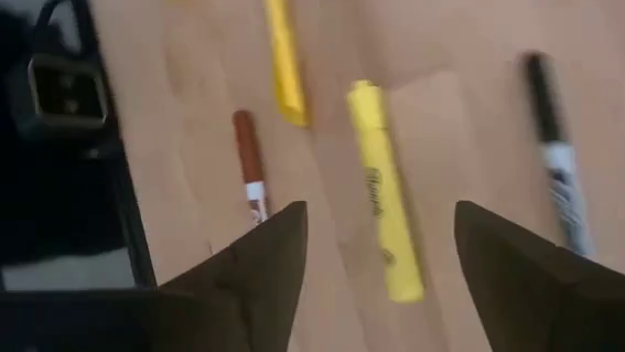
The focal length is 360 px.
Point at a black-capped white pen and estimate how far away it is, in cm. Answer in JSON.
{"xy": [556, 173], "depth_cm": 17.4}
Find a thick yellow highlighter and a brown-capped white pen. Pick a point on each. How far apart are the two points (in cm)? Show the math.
Thick yellow highlighter: pixel (385, 188), depth ≈ 19.1 cm
Brown-capped white pen: pixel (250, 162), depth ≈ 22.4 cm
Difference in the image plane ≈ 8.2 cm
Depth difference = 22.4 - 19.1 = 3.3 cm
Distance = √(difference in the image plane² + depth difference²) = √(8.2² + 3.3²) = 8.8 cm
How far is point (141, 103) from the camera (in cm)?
26.3
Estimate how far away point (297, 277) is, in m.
0.090
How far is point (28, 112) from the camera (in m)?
0.225
